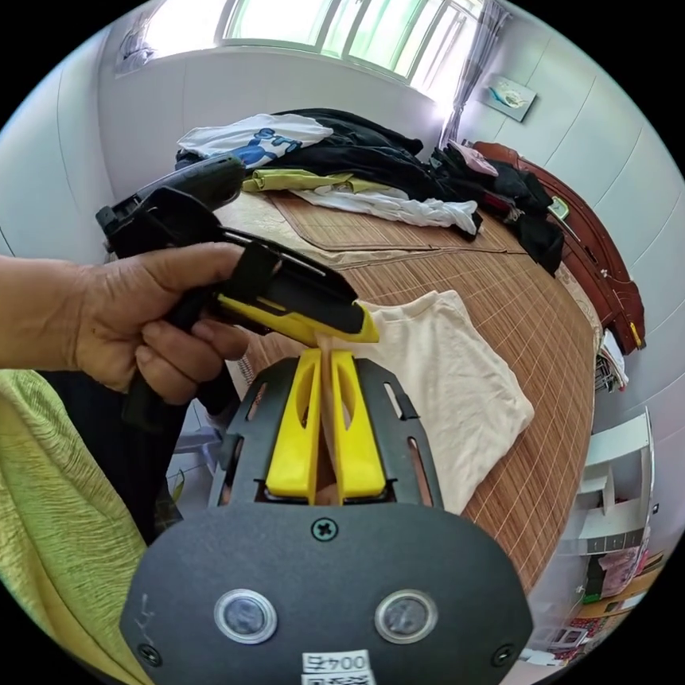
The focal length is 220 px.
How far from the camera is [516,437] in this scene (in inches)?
12.32

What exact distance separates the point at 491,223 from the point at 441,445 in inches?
54.17

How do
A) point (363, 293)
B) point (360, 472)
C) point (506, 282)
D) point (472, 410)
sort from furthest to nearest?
point (506, 282) > point (363, 293) > point (472, 410) > point (360, 472)

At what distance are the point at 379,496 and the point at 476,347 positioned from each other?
41.7 centimetres

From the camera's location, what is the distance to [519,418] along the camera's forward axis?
0.33 metres

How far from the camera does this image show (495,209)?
3.856 feet

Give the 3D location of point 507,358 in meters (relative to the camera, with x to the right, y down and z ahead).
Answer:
(0.393, 0.030, 0.445)

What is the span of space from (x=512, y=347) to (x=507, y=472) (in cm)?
31.7

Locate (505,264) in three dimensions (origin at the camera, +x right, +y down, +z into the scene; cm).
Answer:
(67.9, -33.4, 76.1)

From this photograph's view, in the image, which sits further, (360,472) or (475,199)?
(475,199)

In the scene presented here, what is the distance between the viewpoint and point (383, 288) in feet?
1.36

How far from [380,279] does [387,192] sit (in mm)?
379

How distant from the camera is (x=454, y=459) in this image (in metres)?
0.26

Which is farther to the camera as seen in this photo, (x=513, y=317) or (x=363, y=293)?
(x=513, y=317)

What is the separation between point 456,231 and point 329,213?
0.51 m

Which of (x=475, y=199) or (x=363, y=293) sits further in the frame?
(x=475, y=199)

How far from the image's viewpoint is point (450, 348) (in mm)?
364

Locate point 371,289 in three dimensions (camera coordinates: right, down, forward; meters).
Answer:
(0.054, -0.096, 0.402)

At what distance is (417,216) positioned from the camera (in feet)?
1.98

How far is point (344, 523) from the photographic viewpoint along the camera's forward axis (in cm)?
4.3

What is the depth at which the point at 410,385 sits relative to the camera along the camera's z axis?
0.29m

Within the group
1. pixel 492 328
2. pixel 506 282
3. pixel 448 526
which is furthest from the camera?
pixel 506 282

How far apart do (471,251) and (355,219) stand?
43.8cm
